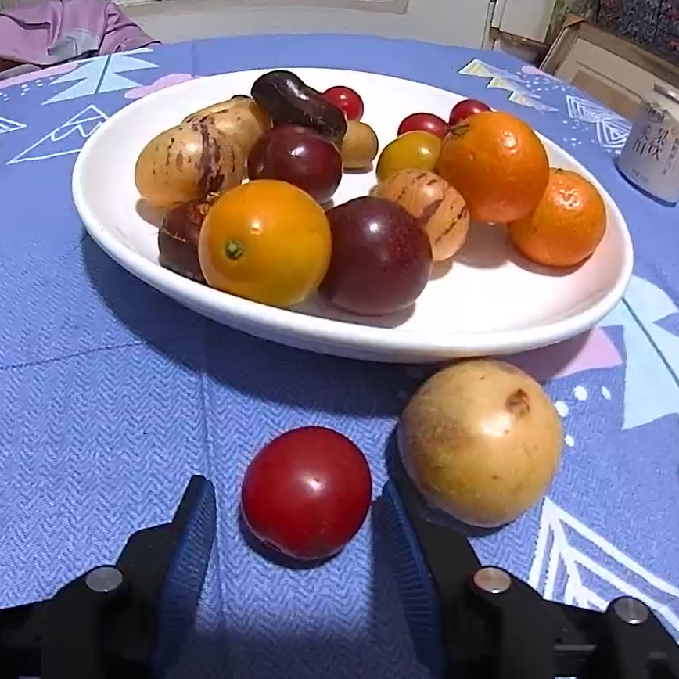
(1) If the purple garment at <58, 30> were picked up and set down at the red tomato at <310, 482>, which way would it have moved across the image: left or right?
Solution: right
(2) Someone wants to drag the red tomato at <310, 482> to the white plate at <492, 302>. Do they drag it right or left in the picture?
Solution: right
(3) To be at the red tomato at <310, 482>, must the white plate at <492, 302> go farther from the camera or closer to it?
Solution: closer
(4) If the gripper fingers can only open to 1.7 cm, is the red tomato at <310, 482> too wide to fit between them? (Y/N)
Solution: Y
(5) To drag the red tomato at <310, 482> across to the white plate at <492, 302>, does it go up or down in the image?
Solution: up
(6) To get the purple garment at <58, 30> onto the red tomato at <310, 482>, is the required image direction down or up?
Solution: down
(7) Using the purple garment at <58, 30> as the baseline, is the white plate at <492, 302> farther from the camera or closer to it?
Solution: closer
